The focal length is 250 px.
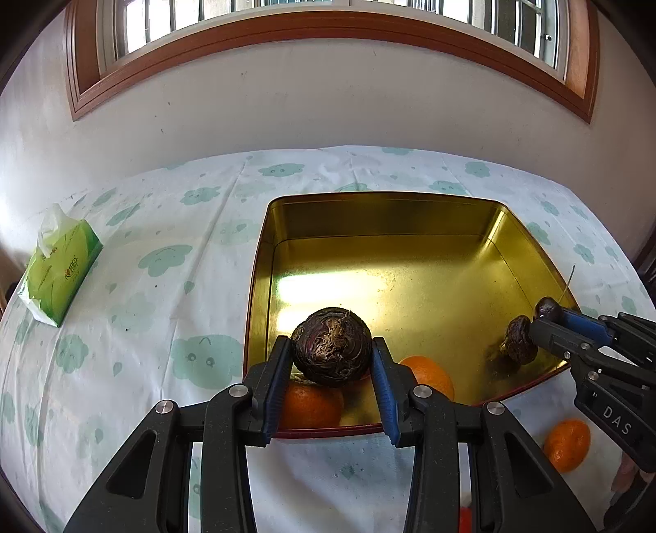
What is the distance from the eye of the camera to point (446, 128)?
47.0 cm

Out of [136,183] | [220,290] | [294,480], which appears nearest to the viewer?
[294,480]

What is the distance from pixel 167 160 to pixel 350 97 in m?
0.471

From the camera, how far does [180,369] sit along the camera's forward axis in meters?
0.150

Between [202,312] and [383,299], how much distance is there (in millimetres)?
147

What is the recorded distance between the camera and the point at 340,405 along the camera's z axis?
117 mm

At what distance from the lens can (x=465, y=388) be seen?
5.68 inches

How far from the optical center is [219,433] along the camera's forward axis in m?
0.054

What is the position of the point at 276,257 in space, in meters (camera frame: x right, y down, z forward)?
(-0.048, -0.018, 0.224)

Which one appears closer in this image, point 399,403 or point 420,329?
point 399,403

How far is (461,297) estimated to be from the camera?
0.196 m

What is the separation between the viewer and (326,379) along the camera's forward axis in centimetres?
10.4

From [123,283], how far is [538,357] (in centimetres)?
40.7

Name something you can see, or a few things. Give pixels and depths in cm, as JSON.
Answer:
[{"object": "dark ridged round fruit", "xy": [331, 347], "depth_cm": 10.3}, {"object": "gold tin", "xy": [386, 213], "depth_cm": 22.3}, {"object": "wrinkled brown fruit", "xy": [518, 340], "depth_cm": 13.8}, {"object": "tablecloth", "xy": [164, 287], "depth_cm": 20.1}]

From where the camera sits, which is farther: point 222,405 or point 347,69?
point 347,69

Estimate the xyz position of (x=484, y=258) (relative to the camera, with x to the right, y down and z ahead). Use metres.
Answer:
(0.161, -0.020, 0.227)

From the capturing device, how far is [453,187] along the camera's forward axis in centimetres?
32.5

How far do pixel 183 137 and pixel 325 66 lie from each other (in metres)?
0.366
